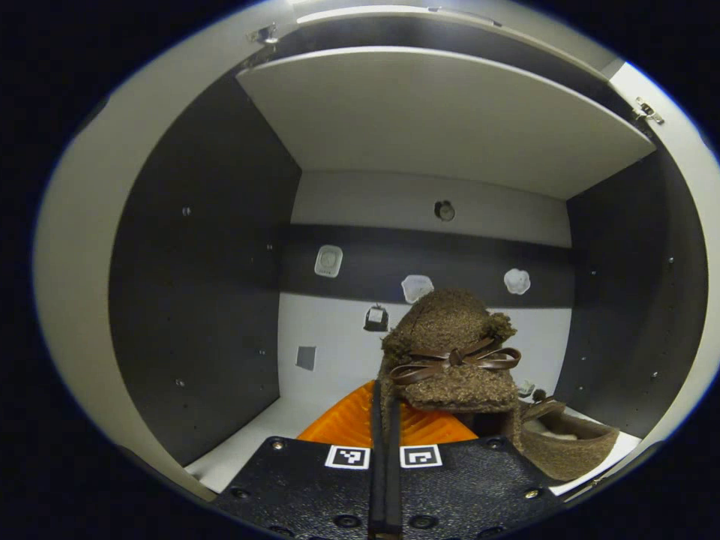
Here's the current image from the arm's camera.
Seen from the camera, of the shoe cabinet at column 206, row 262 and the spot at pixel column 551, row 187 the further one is the spot at pixel column 551, row 187.
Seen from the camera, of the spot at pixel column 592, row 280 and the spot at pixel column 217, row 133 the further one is the spot at pixel column 592, row 280.
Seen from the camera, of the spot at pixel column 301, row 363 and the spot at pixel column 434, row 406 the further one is the spot at pixel column 301, row 363.
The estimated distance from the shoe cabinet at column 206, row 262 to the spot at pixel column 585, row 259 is 20.2 inches.
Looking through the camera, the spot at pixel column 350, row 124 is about 9.6 inches away.
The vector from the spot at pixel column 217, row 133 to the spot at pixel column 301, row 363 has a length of 13.2 inches.
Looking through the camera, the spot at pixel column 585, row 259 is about 10.4 inches away.
